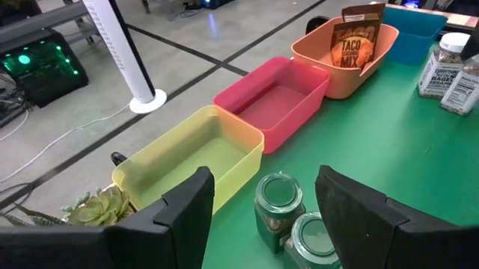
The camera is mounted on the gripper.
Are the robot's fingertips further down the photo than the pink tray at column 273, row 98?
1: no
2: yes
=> 2: yes
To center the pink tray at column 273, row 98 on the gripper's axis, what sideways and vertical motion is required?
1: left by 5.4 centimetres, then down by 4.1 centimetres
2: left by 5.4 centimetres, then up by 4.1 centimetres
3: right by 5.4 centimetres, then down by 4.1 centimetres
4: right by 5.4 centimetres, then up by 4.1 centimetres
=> 3: right by 5.4 centimetres, then down by 4.1 centimetres
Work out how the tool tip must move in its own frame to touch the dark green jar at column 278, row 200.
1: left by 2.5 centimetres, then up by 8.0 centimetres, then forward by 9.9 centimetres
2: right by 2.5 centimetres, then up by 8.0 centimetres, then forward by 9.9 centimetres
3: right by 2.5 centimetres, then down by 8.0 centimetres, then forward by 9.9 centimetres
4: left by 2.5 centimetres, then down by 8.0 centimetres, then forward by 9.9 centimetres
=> 3: right by 2.5 centimetres, then down by 8.0 centimetres, then forward by 9.9 centimetres
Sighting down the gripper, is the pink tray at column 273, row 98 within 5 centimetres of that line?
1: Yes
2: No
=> 2: No
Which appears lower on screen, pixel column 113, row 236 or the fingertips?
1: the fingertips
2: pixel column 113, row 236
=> 2: pixel column 113, row 236
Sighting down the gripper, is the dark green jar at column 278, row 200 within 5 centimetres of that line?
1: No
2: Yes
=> 1: No
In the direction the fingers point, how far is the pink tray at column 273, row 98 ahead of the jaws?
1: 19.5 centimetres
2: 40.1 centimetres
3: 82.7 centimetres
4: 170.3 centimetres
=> 2: 40.1 centimetres
